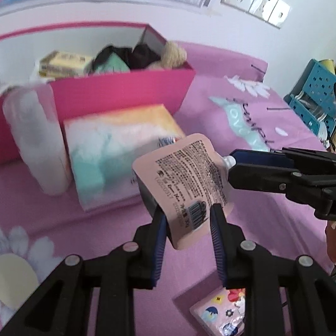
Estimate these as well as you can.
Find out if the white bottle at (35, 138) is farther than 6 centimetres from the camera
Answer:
yes
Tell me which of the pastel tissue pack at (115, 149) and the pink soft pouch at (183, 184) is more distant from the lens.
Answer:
the pastel tissue pack
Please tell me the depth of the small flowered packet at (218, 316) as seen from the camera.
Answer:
approx. 13.3 centimetres
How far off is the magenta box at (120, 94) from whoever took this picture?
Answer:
approx. 19.5 centimetres
